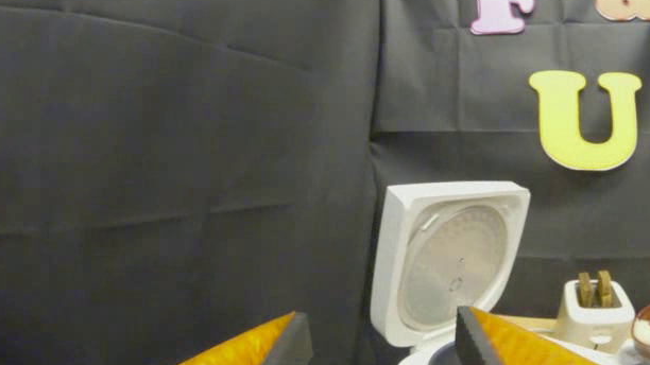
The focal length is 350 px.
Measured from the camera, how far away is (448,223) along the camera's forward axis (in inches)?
16.21

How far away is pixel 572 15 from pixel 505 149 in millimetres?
620

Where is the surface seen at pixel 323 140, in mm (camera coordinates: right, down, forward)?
(-6, -145, 1030)

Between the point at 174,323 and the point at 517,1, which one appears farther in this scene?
the point at 517,1

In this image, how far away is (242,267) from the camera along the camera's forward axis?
0.800 meters

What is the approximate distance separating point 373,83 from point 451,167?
0.489m

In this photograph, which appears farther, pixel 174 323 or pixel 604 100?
pixel 604 100

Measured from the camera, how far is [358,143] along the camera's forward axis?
3.869 feet

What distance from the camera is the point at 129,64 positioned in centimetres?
53.6

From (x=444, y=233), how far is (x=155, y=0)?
2.395 feet

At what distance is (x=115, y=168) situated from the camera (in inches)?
21.46

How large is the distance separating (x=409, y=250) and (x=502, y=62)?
3.055 ft

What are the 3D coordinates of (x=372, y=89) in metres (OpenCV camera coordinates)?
(0.174, -0.402, 1.240)

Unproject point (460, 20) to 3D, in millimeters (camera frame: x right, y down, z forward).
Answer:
(485, -688, 1057)

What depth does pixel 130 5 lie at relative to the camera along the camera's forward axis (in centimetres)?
50.3

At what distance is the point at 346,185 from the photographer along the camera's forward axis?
1132 mm

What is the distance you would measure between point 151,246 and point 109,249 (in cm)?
9.4

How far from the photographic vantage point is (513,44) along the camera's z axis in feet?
3.071

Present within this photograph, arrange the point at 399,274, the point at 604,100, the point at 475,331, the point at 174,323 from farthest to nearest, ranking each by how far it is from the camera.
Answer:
the point at 604,100 > the point at 174,323 > the point at 399,274 > the point at 475,331

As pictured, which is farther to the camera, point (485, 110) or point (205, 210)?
point (485, 110)

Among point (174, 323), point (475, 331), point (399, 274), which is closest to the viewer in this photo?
point (475, 331)

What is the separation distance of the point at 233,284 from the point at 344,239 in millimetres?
457

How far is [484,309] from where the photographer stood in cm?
50.1
